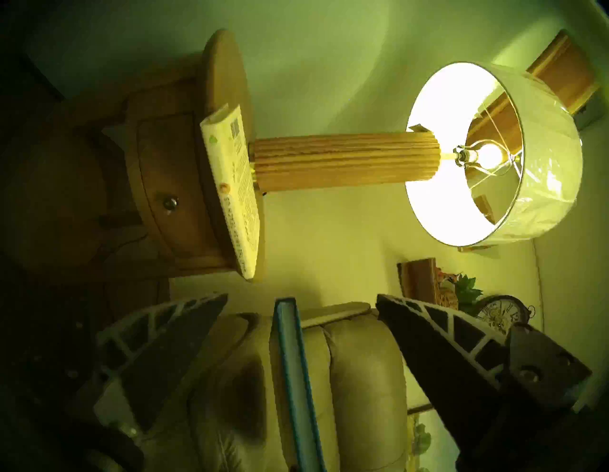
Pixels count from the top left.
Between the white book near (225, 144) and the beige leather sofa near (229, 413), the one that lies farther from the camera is the beige leather sofa.
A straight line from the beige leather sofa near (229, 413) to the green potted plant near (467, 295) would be one hundred thirty-four centimetres long.
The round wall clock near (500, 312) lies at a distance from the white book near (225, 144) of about one hundred seventy-four centimetres.
